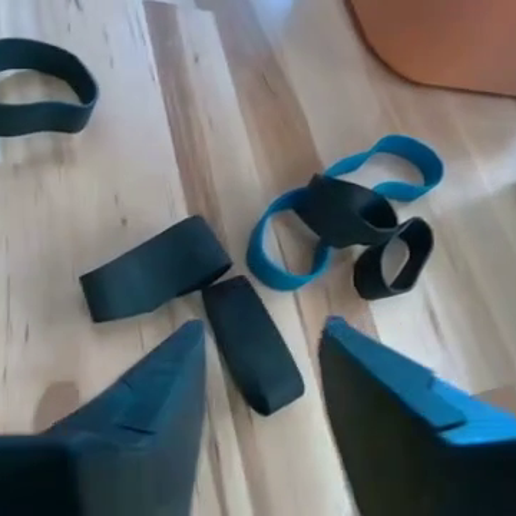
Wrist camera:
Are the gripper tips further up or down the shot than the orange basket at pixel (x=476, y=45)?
down

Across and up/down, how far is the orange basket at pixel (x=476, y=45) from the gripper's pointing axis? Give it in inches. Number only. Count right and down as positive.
(+6.0, -3.2)

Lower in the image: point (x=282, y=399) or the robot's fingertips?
point (x=282, y=399)

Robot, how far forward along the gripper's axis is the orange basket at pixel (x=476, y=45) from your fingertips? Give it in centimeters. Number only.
23.5

